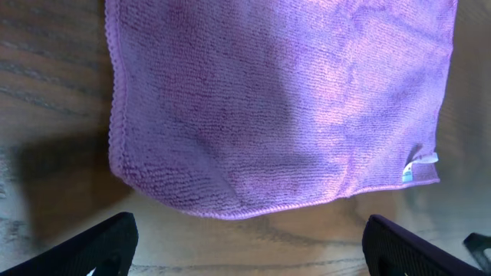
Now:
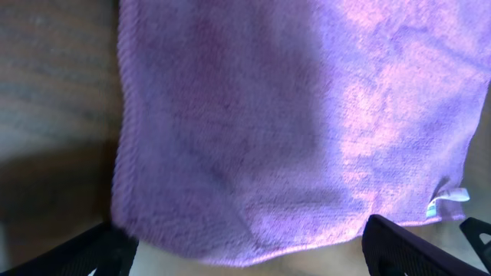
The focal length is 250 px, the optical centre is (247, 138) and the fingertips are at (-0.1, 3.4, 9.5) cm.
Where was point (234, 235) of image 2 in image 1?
[219, 190]
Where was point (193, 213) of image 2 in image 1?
[180, 168]
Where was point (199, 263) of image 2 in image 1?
[190, 216]
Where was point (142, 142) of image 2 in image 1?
[131, 106]
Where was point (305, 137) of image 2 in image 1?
[278, 106]
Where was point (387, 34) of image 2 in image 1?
[347, 14]
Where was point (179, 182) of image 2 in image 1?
[167, 143]
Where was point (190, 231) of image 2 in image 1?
[178, 181]
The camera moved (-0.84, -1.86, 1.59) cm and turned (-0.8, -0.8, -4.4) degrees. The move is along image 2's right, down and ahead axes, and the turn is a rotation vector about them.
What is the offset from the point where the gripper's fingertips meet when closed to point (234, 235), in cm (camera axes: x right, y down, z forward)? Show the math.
In image 1: (219, 190)
Lens distortion: small
With the camera's turn undone = (219, 190) rotated by (0.8, 0.8, 4.4) degrees = (219, 184)
Disparity in y = 184 − 235 = -51 px
Pixels from centre = 184 − 138 = 46 px
Depth = (focal length × move down − pixels from centre × move ahead) / disparity = (250 × (-1.86) − 46 × 1.59) / (-51) = (-465 − 73.14) / (-51) = -538.14 / (-51) = 10.6 cm
Right of the camera = (x − centre x) × depth / focal length = (234 − 247) × 10.6 / 250 = -0.6 cm
Down from the camera = (y − centre y) × depth / focal length = (235 − 138) × 10.6 / 250 = 4.1 cm
Offset = (right, down, depth) − fingertips = (-0.6, 4.1, 10.6) − (-0.1, 3.4, 9.5) = (-0.5, 0.7, 1.1) cm
Between the fingers? maybe
